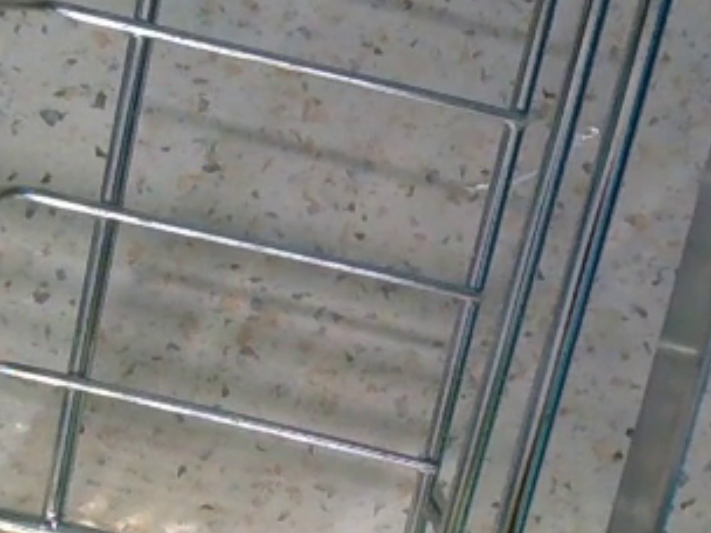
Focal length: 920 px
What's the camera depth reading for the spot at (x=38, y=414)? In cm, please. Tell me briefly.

Approximately 19.5 centimetres.

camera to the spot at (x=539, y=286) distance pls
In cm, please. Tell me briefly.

Looks like 17.8 centimetres.

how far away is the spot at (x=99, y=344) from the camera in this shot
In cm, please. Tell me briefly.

The spot at (x=99, y=344) sits about 19.2 centimetres away.

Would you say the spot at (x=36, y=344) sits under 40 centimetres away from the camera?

yes

